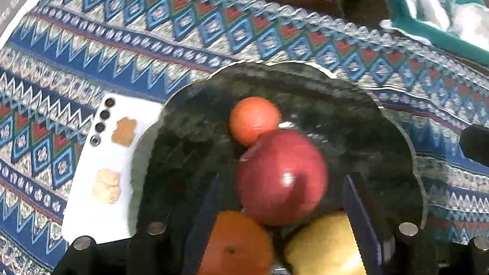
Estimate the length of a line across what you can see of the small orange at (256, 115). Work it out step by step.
Actual size ≈ 4.7 cm
Opposite edges: (230, 134), (273, 103)
Apparent size = sqrt((273 - 230)^2 + (134 - 103)^2) = 53 px
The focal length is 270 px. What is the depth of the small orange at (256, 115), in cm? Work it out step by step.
Distance from the camera = focal length * actual size / apparent size = 270 * 4.7 / 53 = 23.9 cm
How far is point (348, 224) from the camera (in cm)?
17.6
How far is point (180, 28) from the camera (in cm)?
29.0
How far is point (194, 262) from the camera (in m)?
0.07
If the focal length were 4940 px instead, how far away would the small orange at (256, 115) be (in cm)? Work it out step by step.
Distance from the camera = focal length * actual size / apparent size = 4940 * 4.7 / 53 = 438.1 cm
